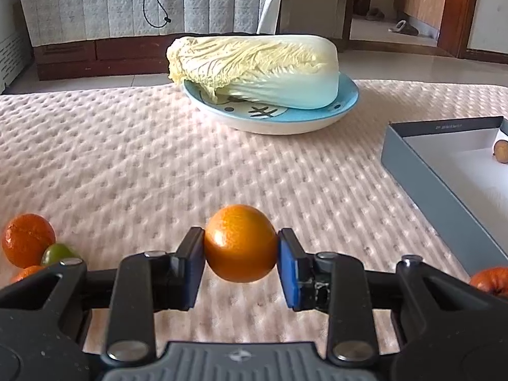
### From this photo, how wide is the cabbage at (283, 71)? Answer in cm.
About 7 cm across.

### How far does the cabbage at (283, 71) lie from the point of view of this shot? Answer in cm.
About 40 cm from the camera.

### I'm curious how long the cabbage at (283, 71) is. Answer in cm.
It comes to about 19 cm.

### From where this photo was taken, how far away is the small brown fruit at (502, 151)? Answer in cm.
36 cm from the camera.

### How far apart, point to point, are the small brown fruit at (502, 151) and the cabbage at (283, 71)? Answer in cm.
Best guess: 27 cm.

